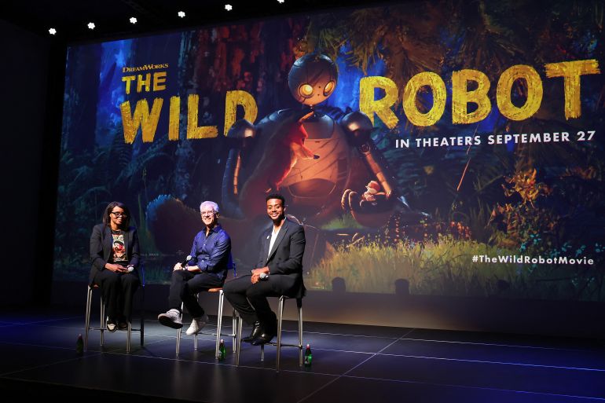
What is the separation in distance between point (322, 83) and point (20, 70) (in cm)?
408

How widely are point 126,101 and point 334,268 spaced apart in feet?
11.3

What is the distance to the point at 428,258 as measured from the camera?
5973 mm

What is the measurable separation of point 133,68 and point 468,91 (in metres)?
4.17

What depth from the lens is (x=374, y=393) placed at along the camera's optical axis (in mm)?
3227

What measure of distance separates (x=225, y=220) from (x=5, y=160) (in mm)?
3061

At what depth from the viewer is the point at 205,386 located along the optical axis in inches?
132

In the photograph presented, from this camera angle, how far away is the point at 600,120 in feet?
18.1

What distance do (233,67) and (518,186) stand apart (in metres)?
3.51

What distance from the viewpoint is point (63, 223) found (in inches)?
298

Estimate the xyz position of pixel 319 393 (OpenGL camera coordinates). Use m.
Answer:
(0.09, -1.06, -3.20)

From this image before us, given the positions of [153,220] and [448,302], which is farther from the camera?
[153,220]

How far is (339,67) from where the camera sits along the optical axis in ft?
21.3

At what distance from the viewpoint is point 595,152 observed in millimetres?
5516

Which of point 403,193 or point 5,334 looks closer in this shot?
point 5,334

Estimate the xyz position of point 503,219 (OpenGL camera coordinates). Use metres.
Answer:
(1.98, -0.18, -5.74)

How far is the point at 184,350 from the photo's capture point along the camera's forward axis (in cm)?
446

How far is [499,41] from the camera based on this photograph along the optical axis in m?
5.93

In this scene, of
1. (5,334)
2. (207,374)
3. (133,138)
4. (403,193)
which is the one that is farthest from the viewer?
(133,138)

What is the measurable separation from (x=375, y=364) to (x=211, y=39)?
15.2 feet

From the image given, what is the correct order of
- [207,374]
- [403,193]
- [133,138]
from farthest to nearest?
1. [133,138]
2. [403,193]
3. [207,374]

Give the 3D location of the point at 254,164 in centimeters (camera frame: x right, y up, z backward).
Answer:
(-56, 43, -671)
